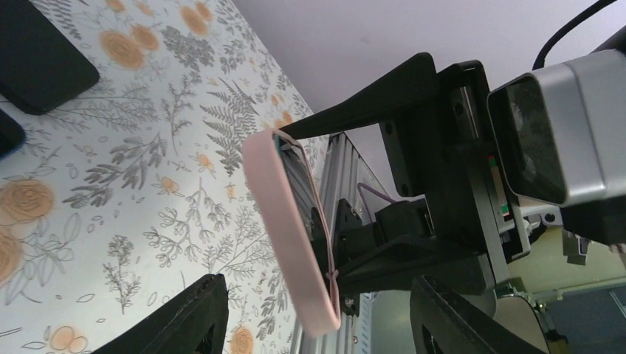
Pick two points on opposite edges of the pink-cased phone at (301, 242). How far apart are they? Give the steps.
Real size: about 7.0 cm
Endpoints: (263, 131), (332, 330)
Size in pixels = sqrt((332 - 263)^2 + (330 - 131)^2) = 211 px
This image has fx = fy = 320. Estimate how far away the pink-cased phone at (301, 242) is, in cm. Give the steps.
Depth = focal length * real size / size in pixels = 320 * 7.0 / 211 = 10.6 cm
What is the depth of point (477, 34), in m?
0.579
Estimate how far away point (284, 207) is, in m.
0.101
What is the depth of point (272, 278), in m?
0.362
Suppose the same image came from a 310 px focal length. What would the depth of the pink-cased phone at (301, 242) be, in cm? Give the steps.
Depth = focal length * real size / size in pixels = 310 * 7.0 / 211 = 10.3 cm
